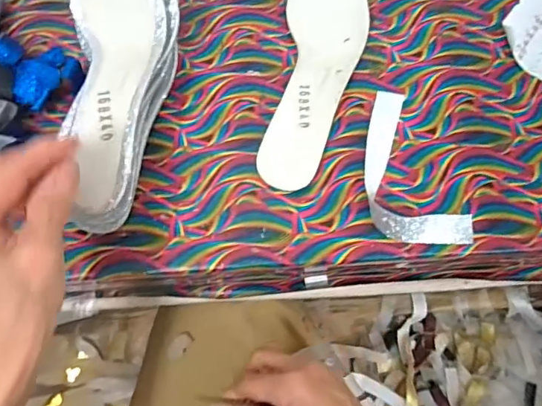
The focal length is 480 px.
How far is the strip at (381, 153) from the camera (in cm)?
40.3
